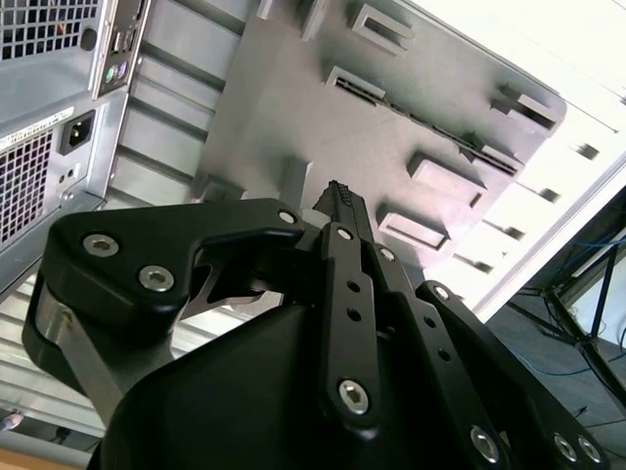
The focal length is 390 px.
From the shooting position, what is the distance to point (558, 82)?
0.256m

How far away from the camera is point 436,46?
243 mm

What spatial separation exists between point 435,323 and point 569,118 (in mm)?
249

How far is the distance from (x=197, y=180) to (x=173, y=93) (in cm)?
6.5

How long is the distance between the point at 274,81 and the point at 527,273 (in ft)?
0.882

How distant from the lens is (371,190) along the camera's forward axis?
0.972 ft

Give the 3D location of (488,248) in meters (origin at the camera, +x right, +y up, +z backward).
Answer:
(0.150, -0.014, -0.328)

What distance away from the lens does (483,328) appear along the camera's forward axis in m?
0.113

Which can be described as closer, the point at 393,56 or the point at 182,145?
the point at 393,56

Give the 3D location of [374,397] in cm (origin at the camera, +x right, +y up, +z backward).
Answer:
(1.1, -2.9, -6.7)

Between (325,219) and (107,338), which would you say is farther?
(325,219)

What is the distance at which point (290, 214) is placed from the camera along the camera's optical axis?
123 millimetres

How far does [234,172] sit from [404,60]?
14.4 centimetres

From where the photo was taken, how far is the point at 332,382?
6.6 centimetres

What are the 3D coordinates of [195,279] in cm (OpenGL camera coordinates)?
(-3.0, -1.2, -9.8)

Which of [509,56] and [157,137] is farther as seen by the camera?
[157,137]

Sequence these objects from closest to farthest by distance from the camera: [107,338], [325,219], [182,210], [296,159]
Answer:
[107,338], [182,210], [325,219], [296,159]

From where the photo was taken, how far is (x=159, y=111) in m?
0.279

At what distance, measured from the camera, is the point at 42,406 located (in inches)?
18.65

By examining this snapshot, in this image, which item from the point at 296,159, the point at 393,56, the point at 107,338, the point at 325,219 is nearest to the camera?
the point at 107,338

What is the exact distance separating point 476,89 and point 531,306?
132.5 cm

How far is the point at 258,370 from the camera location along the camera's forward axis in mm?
71

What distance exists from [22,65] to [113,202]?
0.181 metres
